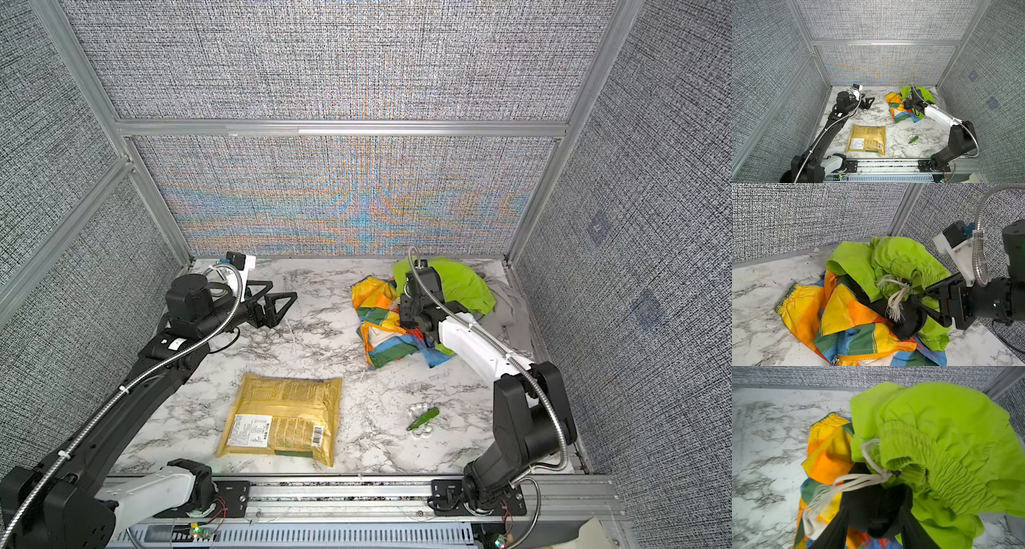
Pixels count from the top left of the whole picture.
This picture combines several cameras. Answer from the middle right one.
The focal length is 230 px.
the cloth located at <840, 312> camera distance = 0.43 m.
depth of point <768, 277> = 0.51 m.
more distant: point <790, 313> or point <804, 257> = Point <804, 257>.
point <736, 321> / point <742, 356> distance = 0.07 m.
Euclidean distance the cloth located at <840, 312> to point <757, 233> = 0.29 m.
front-most of point <736, 321>, point <767, 196> = Point <736, 321>.
more distant: point <757, 233> or point <742, 356> = Point <757, 233>.
